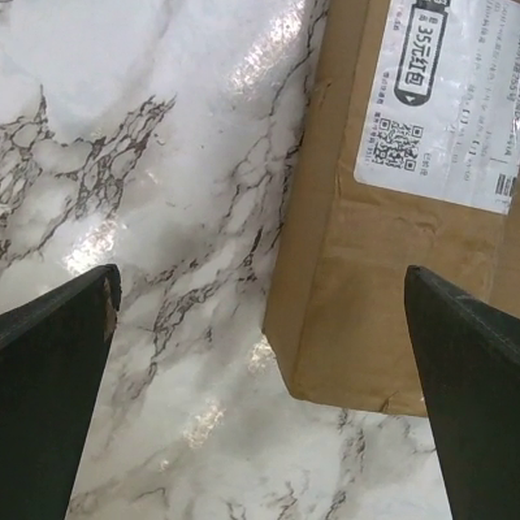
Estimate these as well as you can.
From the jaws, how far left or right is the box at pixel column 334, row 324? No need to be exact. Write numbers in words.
right twenty-five millimetres
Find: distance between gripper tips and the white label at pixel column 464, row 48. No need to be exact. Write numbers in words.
one hundred ten millimetres
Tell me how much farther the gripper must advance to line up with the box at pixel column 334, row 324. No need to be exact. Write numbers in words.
five millimetres
